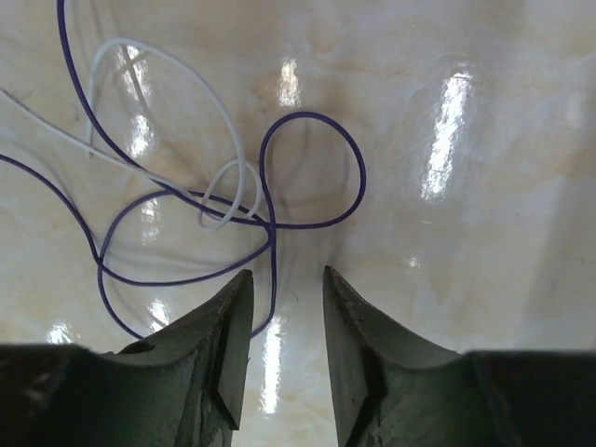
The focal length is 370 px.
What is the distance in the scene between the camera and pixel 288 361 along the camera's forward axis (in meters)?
0.172

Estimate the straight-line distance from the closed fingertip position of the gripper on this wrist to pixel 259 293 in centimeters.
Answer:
1.8

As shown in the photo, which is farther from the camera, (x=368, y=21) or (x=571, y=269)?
(x=571, y=269)

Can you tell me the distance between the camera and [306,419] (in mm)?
187

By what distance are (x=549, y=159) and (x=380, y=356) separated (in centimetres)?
10.4

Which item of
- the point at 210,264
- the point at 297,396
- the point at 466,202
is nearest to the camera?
the point at 466,202

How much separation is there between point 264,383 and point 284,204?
0.312ft

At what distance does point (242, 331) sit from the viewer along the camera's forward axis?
102 mm

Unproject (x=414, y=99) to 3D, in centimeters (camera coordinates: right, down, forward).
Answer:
(3.9, -4.2, 12.1)

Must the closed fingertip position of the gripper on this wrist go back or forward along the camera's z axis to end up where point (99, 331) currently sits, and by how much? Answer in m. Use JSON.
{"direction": "forward", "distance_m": 0.027}

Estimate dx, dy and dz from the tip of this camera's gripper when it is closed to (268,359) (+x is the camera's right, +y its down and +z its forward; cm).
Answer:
(-1.0, 4.3, 2.4)

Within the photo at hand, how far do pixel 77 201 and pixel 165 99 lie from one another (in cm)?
5.9

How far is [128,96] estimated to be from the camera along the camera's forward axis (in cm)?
12.9

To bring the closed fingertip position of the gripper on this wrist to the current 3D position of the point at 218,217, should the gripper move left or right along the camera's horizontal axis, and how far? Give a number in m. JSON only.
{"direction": "left", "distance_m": 0.028}

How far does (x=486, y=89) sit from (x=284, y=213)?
81 millimetres

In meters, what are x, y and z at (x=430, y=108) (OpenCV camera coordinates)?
(0.044, -0.040, 0.122)

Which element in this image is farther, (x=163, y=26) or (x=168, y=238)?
(x=168, y=238)

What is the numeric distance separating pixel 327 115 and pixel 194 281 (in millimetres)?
90

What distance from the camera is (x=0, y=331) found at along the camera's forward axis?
183 millimetres

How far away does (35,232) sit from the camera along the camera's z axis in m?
0.156

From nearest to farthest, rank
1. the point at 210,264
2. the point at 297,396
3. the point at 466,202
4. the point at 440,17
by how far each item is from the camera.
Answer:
the point at 440,17 < the point at 466,202 < the point at 210,264 < the point at 297,396

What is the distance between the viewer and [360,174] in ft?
0.436

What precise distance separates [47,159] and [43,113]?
0.71 inches

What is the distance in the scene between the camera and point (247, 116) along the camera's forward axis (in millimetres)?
128

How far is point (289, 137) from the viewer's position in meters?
0.130

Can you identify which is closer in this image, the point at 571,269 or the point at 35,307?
the point at 571,269

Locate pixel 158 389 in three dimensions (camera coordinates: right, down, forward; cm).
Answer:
(-1.8, 2.1, 4.7)
